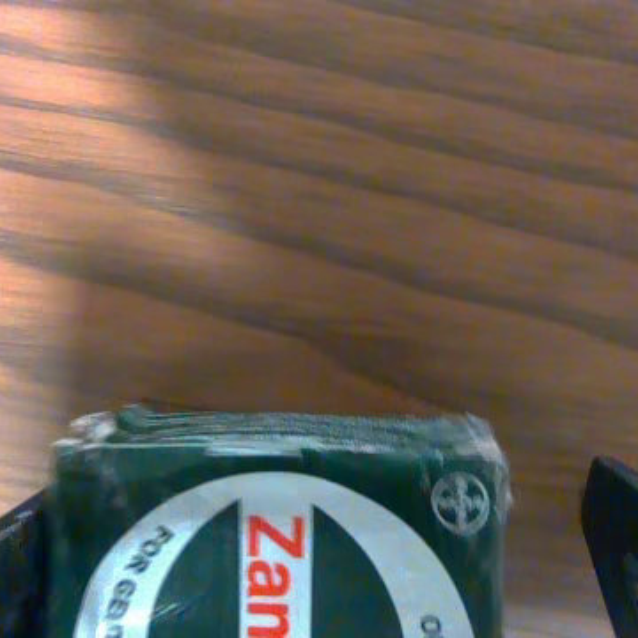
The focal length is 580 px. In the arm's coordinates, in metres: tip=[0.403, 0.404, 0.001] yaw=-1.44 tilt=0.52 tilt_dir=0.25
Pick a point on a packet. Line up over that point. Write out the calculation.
Packet: at (252, 525)
Going straight down, the gripper lands at: (319, 527)
Error right in the picture ~ -0.007 m
Error up in the picture ~ 0.006 m
Picture right, in the arm's axes = (cos(yaw), sin(yaw)) = (cos(-1.44), sin(-1.44)) = (0.130, -0.991)
Picture up, in the arm's axes = (-sin(yaw), cos(yaw)) = (0.991, 0.130)
Move = error right * picture right + error up * picture up = -0.007 * (0.130, -0.991) + 0.006 * (0.991, 0.130) = (0.005, 0.008) m
New position = tip + move = (0.403, 0.404) + (0.005, 0.008) = (0.408, 0.412) m
Length of the move = sqrt(0.005**2 + 0.008**2) = 0.009 m
Lined up already (within 0.02 m)? 0.009 < 0.02, so yes
